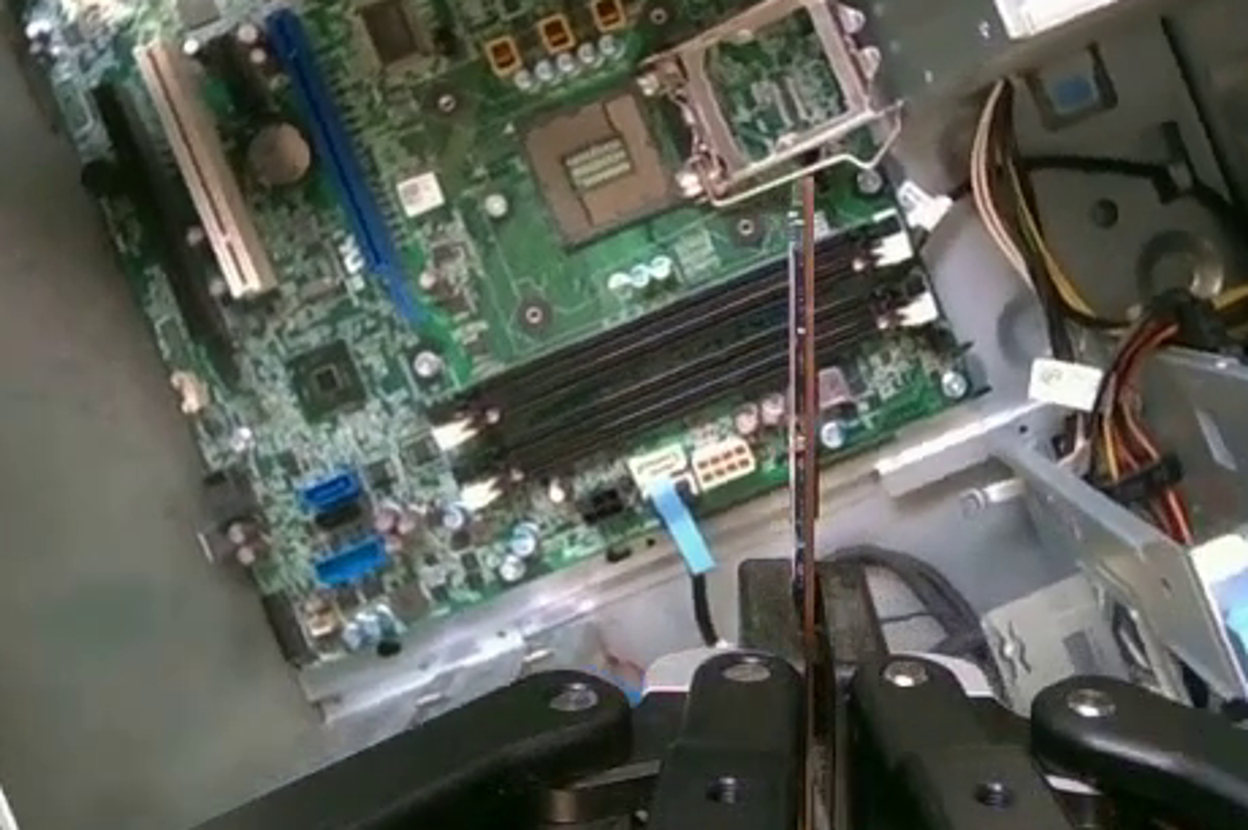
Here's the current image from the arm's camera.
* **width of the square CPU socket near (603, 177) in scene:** 1.5 inches.
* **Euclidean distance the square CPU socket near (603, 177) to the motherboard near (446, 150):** 2.1 inches.
